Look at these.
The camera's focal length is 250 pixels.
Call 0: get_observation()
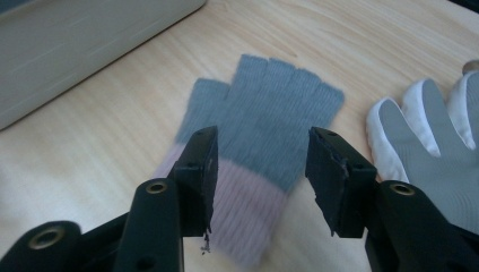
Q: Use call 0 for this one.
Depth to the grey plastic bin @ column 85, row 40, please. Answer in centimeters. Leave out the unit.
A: 18.3
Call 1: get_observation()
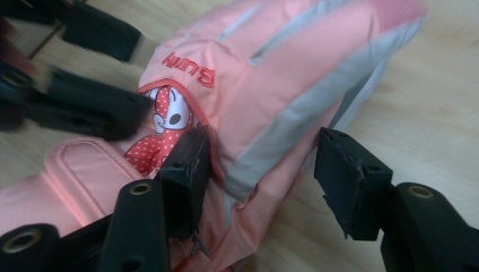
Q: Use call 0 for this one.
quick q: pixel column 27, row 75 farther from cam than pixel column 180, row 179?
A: yes
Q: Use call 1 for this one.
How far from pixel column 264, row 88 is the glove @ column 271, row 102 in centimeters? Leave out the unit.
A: 0.5
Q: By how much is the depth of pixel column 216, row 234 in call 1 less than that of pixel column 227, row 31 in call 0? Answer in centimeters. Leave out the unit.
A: 15.1
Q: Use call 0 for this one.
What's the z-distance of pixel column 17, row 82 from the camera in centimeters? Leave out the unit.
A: 16.7
